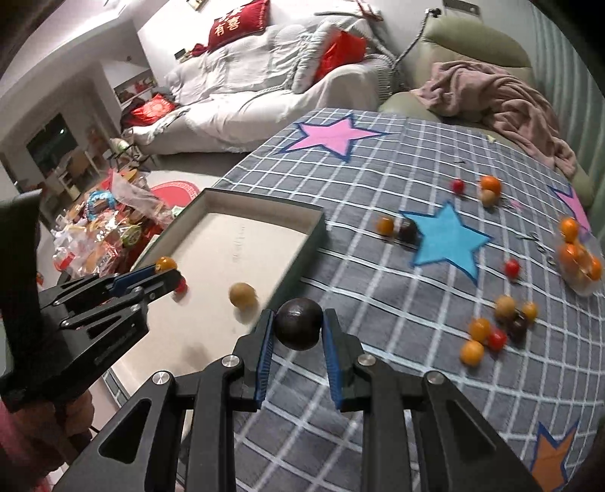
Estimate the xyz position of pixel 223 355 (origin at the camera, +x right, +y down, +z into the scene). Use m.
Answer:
(-0.073, 0.095, 0.208)

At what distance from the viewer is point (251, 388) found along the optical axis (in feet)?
0.214

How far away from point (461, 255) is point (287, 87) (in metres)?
1.285

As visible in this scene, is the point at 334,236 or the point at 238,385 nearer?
the point at 238,385

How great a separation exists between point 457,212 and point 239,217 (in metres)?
0.308

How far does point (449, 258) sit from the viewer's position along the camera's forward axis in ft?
0.728

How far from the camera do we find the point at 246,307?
8.80 inches

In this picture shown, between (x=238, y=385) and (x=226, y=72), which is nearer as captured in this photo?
(x=238, y=385)

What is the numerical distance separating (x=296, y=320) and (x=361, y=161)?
333mm

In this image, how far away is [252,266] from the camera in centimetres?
26.7

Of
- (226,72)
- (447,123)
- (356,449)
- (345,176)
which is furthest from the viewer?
(226,72)

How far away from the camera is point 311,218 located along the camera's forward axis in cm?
27.3

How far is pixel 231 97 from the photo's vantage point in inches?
49.99

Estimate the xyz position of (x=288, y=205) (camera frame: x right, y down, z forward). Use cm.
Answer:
(-1.0, -6.5, 28.3)

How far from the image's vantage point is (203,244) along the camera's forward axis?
309 millimetres

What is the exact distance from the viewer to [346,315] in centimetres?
21.2

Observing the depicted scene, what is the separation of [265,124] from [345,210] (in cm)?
101.7
